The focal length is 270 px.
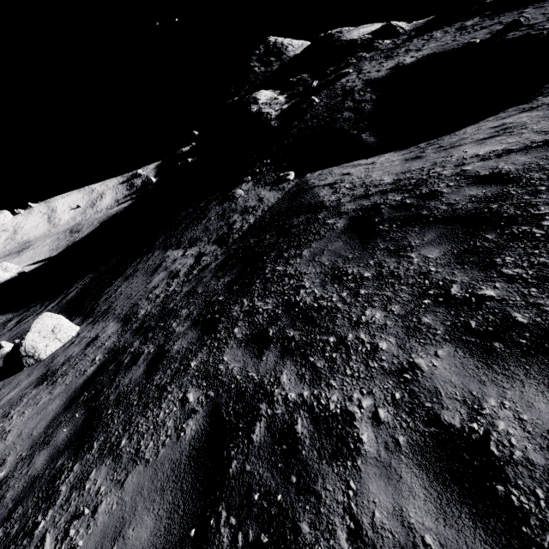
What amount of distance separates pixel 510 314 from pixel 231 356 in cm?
288

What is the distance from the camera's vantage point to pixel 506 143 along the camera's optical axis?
5.10 metres

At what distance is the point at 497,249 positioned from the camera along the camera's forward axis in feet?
9.54

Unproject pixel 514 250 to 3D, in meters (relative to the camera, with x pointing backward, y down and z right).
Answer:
(-2.78, -0.24, 2.43)

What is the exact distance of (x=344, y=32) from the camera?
104ft

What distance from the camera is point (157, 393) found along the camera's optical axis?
359 centimetres

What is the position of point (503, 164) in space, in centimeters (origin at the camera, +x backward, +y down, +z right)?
(-427, -171, 357)

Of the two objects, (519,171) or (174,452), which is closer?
(174,452)

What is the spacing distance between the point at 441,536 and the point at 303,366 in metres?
1.55

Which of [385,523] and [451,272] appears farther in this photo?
[451,272]

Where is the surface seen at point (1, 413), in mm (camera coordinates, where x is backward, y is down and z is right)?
(-5781, 2918, -5754)

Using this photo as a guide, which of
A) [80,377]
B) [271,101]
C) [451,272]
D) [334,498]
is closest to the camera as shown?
[334,498]

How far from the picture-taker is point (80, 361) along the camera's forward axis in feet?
20.8

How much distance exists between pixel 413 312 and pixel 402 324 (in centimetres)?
18

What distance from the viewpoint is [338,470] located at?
191cm

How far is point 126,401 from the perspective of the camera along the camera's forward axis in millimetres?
3850

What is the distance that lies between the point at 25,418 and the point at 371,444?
6.34 m

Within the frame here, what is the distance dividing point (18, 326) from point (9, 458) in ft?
51.5

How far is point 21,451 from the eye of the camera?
4223 mm

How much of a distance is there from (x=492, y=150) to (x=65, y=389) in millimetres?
9349

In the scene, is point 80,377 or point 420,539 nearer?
point 420,539

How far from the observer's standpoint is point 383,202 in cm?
527

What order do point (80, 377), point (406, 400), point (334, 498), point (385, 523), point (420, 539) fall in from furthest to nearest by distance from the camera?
point (80, 377)
point (406, 400)
point (334, 498)
point (385, 523)
point (420, 539)
